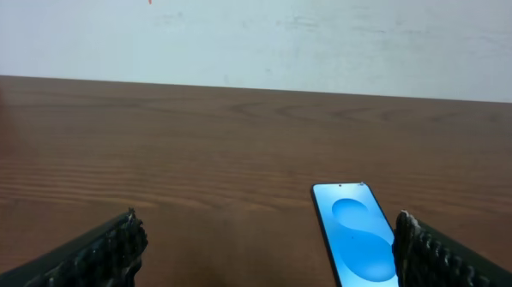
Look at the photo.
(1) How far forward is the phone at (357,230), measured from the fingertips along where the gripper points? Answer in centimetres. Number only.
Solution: 15.0
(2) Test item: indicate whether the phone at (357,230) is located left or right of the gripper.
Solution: right
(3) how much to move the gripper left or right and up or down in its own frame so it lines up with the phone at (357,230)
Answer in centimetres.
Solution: right: 9.1 / down: 15.2
